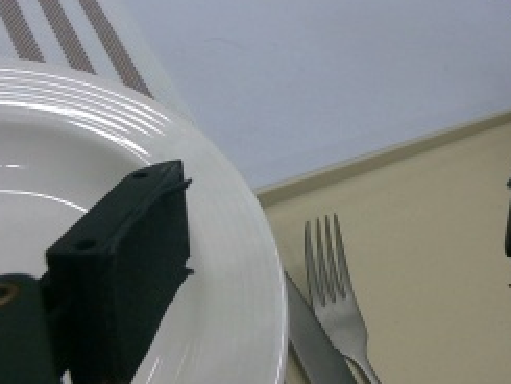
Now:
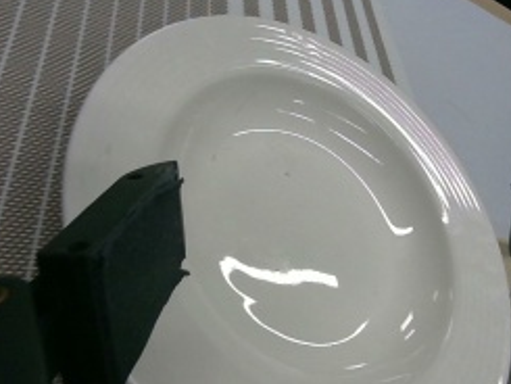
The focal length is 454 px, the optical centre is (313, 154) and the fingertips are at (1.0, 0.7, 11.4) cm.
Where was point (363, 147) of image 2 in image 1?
[73, 172]
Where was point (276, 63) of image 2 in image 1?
out of view
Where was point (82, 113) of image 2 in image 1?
out of view
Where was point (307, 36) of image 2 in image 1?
out of view
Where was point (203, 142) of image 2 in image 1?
out of view
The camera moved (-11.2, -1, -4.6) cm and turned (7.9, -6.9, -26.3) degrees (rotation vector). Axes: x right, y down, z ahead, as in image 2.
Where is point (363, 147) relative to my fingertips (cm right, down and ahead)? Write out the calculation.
Same point in image 1: (73, 172)
Lens distortion: small
Corrected for the turn = (73, 172) rotated by (-7.9, 6.9, 26.3) degrees = (140, 139)
Disparity in x = 140 - 363 = -223 px
Pixels from centre = 140 - 313 = -173 px
Depth = (focal length * move right - pixels from centre * move ahead) / disparity = (454 * (-11.2) - (-173) * (-4.6)) / (-223) = (-5084.8 - 795.8) / (-223) = -5880.6 / (-223) = 26.4 cm
Right of the camera = (x - centre x) * depth / focal length = (363 - 313) * 26.4 / 454 = 2.9 cm
Down from the camera = (y - centre y) * depth / focal length = (147 - 154) * 26.4 / 454 = -0.4 cm
Offset = (right, down, depth) - fingertips = (2.9, -0.4, 26.4) - (1.0, 0.7, 11.4) = (1.9, -1.1, 15.0) cm
Between the fingers? no
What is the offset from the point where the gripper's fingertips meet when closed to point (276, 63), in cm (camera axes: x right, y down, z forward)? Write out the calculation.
Same point in image 1: out of view, so can't triangulate
Depth by eye ~ 23.2 cm
Right of the camera = (x - centre x) * depth / focal length = (276 - 313) * 23.2 / 454 = -1.9 cm
Down from the camera = (y - centre y) * depth / focal length = (63 - 154) * 23.2 / 454 = -4.7 cm
Offset = (right, down, depth) - fingertips = (-1.9, -4.7, 23.2) - (1.0, 0.7, 11.4) = (-2.9, -5.4, 11.8) cm
Between the fingers? no
